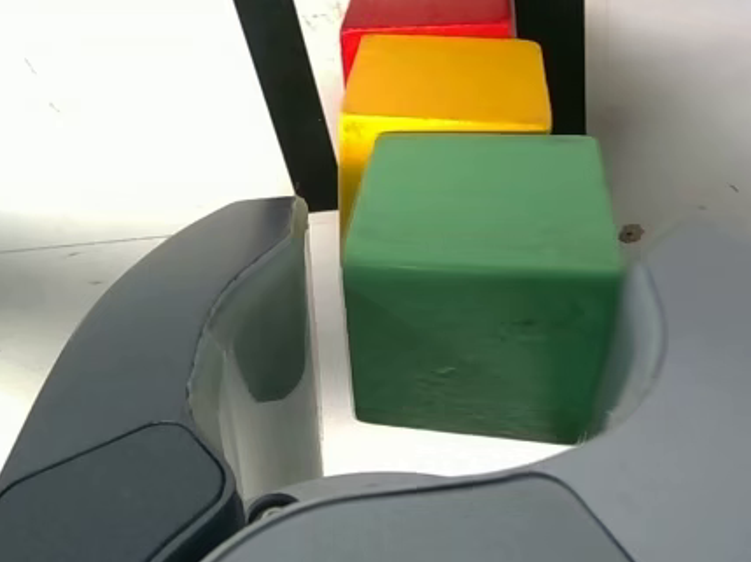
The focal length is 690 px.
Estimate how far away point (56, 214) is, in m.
0.274
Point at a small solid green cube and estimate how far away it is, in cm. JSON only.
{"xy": [485, 265], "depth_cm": 9.8}
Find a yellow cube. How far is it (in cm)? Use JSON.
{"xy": [412, 83], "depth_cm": 14.1}
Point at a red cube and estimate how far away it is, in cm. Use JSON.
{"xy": [457, 2], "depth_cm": 16.7}
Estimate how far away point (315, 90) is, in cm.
21.7
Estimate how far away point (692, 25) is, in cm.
18.3
